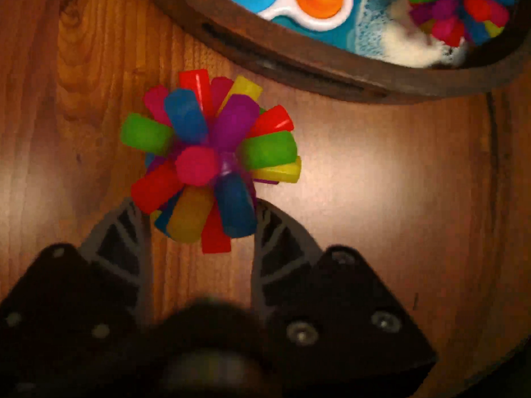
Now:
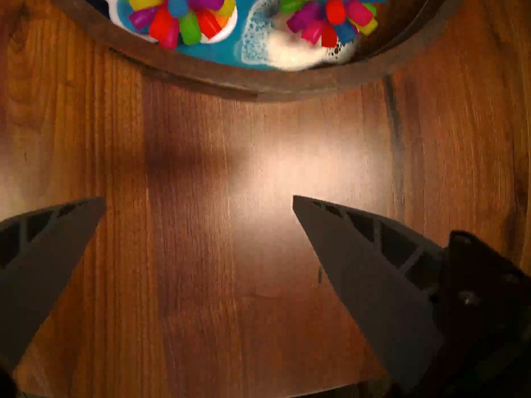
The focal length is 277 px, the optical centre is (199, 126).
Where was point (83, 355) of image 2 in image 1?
hidden
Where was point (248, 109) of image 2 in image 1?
[360, 112]
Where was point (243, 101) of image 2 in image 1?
[354, 102]
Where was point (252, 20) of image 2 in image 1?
[367, 8]
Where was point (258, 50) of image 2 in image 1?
[374, 43]
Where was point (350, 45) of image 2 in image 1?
[463, 48]
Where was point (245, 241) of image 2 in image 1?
hidden
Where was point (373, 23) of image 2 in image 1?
[501, 25]
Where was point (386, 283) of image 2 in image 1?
on the gripper
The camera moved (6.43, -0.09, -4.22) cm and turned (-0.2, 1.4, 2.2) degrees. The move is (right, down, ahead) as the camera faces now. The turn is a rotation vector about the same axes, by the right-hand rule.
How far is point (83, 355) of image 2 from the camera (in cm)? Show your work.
In image 1: hidden, so can't triangulate
Depth by eye ≈ 22.3 cm
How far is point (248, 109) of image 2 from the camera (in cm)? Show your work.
In image 1: (360, 112)
Lens distortion: too large to triangulate
Depth by eye ≈ 23.2 cm
